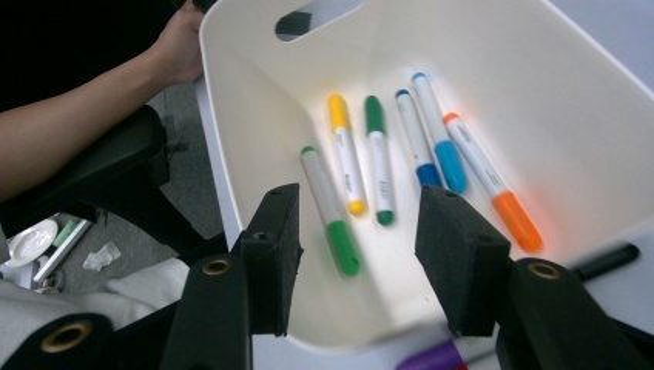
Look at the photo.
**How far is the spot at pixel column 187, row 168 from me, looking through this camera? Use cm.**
approximately 133.1 centimeters

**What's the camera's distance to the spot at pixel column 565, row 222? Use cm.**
approximately 22.0 centimeters

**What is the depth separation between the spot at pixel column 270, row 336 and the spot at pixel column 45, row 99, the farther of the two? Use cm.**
approximately 10.3 centimeters

